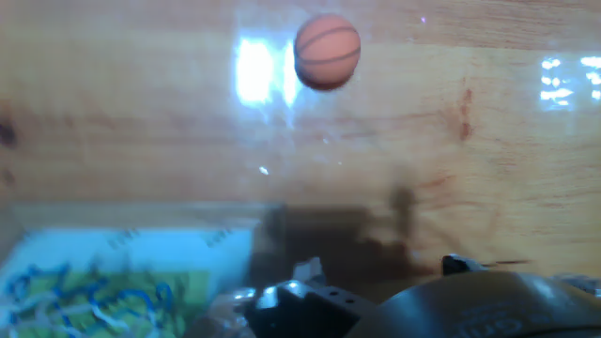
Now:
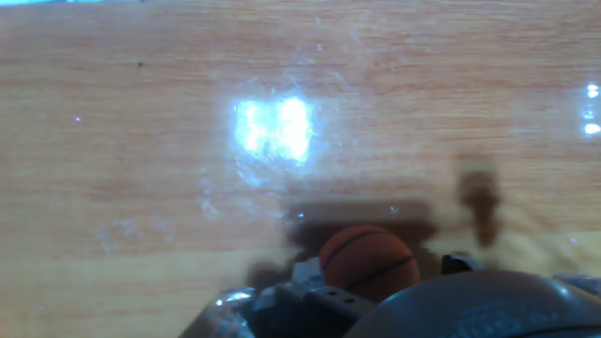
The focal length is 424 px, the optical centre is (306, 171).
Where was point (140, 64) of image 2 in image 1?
out of view
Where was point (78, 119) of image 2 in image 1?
out of view
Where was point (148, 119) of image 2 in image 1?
out of view
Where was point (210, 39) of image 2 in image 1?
out of view
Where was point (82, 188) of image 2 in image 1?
out of view
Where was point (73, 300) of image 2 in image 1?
out of view
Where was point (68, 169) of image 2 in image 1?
out of view
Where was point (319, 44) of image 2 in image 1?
out of view
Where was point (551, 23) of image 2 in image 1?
out of view
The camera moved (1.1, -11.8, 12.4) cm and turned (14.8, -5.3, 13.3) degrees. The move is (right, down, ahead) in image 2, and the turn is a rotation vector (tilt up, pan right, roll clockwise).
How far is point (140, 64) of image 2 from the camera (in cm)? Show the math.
In image 1: out of view, so can't triangulate
Estimated depth ≈ 27.5 cm
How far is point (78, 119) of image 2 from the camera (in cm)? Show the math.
In image 1: out of view, so can't triangulate
Estimated depth ≈ 27.3 cm
